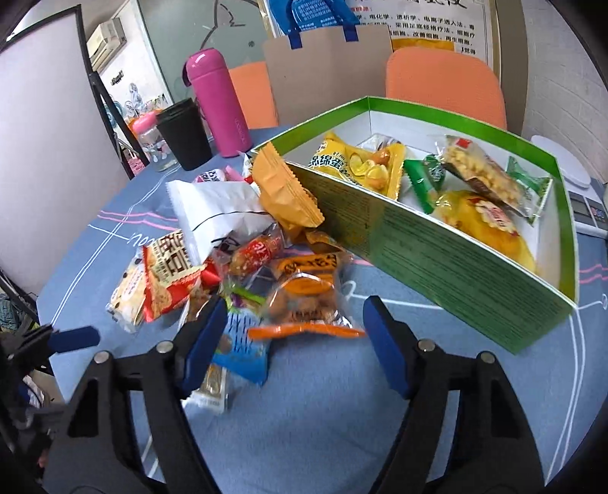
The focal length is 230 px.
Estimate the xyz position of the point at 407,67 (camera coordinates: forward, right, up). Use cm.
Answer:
(43.6, 29.8, 45.0)

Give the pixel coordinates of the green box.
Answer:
[437,247]

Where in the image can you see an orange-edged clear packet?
(304, 304)

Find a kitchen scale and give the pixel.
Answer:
(578, 190)

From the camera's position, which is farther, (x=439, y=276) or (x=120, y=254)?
(x=120, y=254)

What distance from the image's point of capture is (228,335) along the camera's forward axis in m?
0.131

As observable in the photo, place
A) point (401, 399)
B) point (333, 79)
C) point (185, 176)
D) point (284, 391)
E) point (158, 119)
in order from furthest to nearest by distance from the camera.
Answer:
point (333, 79) → point (185, 176) → point (158, 119) → point (284, 391) → point (401, 399)

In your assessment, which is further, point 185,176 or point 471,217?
point 185,176

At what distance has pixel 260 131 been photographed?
0.448 meters

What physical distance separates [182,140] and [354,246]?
0.343m

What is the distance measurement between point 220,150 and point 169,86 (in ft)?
4.336

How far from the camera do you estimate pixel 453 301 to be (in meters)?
0.124

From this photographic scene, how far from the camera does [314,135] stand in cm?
25.4

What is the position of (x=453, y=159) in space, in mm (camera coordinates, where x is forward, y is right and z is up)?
(168, 146, 73)

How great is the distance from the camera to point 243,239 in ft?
0.560

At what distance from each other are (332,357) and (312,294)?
0.154ft

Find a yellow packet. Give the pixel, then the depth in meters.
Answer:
(361,167), 0.205 meters

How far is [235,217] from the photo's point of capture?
0.550 feet

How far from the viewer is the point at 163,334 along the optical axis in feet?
0.562

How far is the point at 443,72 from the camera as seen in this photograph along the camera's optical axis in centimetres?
39.6

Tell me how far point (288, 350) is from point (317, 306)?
43 millimetres
